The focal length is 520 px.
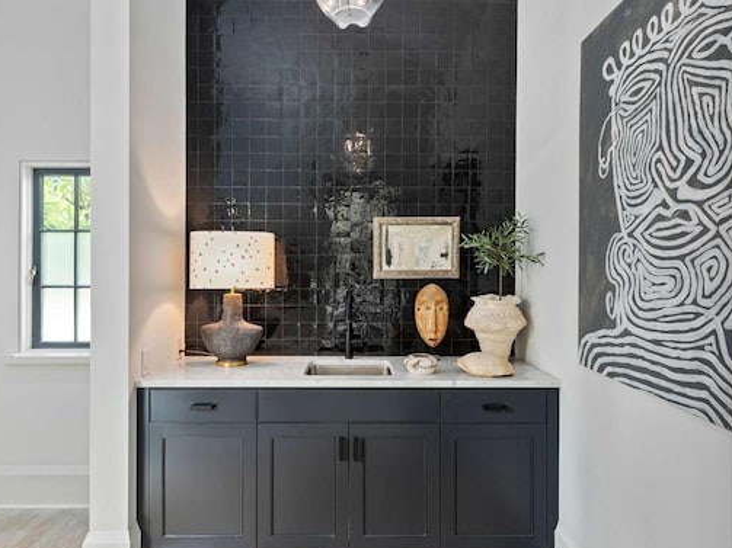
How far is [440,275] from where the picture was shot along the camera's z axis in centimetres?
312

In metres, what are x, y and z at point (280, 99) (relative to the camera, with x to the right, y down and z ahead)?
(-0.51, -1.03, 3.09)

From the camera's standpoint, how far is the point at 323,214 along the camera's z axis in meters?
3.13

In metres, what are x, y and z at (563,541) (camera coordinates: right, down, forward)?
(0.89, 1.21, 2.39)

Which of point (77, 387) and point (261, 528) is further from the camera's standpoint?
point (77, 387)

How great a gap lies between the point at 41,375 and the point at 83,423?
0.38 m

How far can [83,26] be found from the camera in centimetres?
311

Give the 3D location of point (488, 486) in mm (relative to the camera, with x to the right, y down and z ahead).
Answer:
(572, 997, 2471)

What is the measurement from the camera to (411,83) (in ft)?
10.3

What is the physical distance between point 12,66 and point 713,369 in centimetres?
376

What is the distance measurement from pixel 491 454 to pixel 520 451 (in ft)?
0.45

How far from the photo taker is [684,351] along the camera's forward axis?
153 cm

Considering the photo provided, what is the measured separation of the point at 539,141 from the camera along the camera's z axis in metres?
2.78

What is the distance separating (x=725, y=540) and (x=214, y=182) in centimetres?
279

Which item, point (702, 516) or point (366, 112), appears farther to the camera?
point (366, 112)

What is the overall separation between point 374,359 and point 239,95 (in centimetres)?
175

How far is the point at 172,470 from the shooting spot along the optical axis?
7.95ft

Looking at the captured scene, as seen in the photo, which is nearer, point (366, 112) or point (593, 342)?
point (593, 342)

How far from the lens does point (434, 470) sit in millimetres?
2469

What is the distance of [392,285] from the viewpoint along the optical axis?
3.15m

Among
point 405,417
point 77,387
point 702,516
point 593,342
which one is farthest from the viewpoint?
point 77,387

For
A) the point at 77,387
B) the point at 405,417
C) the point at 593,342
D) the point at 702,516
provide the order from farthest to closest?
the point at 77,387 → the point at 405,417 → the point at 593,342 → the point at 702,516

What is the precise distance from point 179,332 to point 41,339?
0.99 meters
